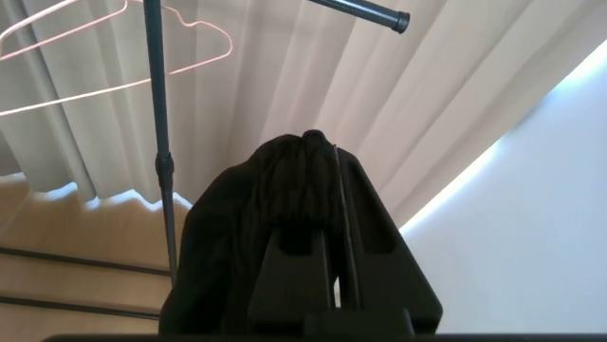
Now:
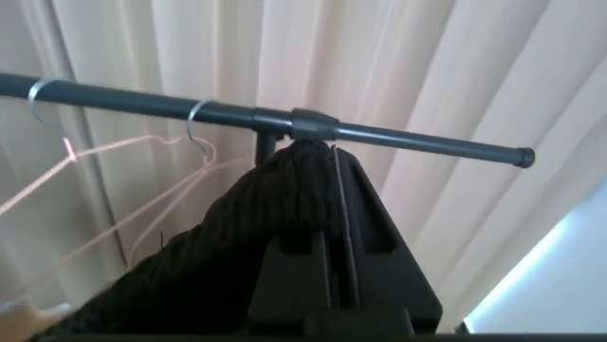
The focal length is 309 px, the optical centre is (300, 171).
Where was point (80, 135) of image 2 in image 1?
out of view
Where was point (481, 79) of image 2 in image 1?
out of view
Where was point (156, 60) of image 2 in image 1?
out of view
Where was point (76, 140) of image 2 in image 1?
out of view
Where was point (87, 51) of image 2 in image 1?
out of view
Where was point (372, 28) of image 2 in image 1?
out of view
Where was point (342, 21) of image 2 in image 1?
out of view
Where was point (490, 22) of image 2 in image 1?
out of view
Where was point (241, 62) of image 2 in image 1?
out of view
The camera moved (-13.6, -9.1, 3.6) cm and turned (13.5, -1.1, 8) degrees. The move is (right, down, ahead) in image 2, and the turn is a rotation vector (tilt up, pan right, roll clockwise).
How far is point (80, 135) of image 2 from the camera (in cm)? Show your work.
Match in image 1: out of view, so can't triangulate
Estimated depth ≈ 71.0 cm
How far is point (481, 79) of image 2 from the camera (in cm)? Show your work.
Match in image 1: out of view, so can't triangulate
Estimated depth ≈ 69.9 cm
